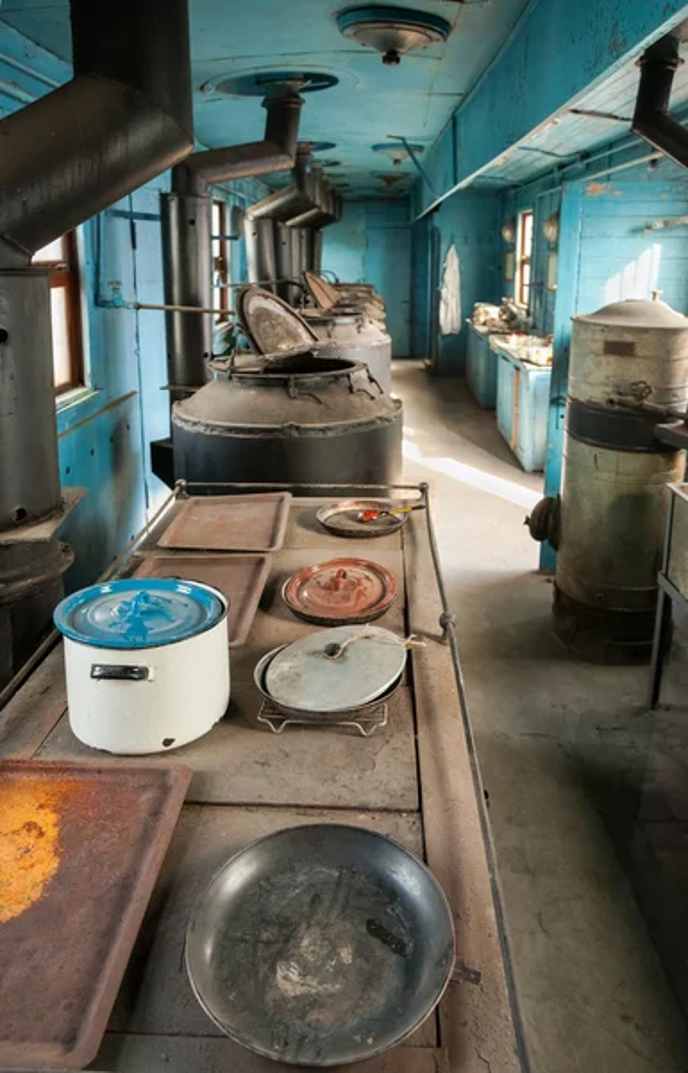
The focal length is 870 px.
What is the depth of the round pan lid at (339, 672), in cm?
217.6
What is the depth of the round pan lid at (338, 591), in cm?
269.1
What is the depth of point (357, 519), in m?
3.441
